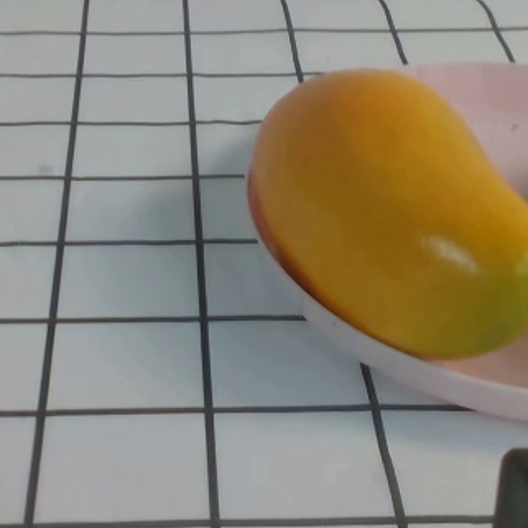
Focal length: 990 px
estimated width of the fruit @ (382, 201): 0.062 m
